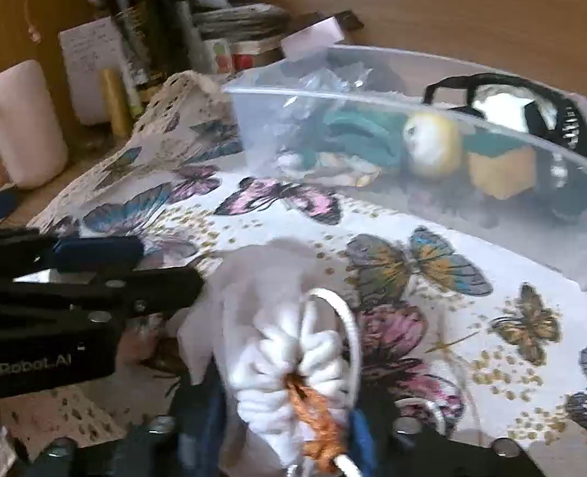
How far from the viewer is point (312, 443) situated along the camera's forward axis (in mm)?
80

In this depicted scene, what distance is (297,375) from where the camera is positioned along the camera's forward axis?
3.53 inches

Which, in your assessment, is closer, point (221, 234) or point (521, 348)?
point (521, 348)

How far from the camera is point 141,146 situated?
30.5 centimetres

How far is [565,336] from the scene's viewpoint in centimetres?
12.2

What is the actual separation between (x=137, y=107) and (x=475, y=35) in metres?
0.430

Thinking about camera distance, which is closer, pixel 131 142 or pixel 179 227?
pixel 179 227

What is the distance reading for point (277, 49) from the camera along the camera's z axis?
35.7 centimetres

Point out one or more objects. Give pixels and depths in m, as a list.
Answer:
- white drawstring pouch (284, 371): 0.088 m

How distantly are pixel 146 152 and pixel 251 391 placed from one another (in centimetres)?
27.6

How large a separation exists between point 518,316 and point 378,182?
0.111m

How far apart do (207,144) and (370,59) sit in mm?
175

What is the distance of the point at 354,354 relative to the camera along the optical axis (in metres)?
0.095

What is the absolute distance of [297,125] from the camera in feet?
0.662

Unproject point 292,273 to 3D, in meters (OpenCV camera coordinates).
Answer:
(0.000, 0.011, 0.109)

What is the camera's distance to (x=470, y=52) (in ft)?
1.086

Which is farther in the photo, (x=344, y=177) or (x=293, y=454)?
(x=344, y=177)

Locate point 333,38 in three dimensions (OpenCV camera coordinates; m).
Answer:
(0.045, -0.224, 0.330)
